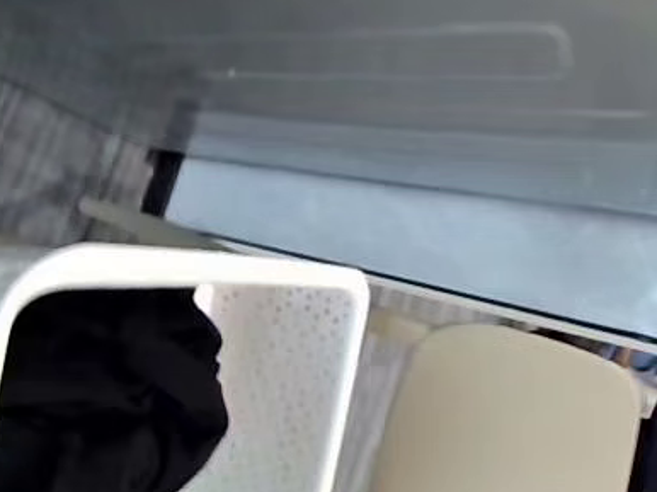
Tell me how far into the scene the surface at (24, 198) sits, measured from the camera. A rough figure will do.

31 inches

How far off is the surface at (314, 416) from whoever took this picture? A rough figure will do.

17 inches

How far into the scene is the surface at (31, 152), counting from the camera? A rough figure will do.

30 inches

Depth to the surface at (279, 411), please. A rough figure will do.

17 inches

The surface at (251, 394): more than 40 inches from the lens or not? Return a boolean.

false

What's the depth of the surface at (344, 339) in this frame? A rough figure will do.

16 inches

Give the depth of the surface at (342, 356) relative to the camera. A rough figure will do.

16 inches

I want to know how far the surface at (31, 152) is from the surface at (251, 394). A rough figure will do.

22 inches

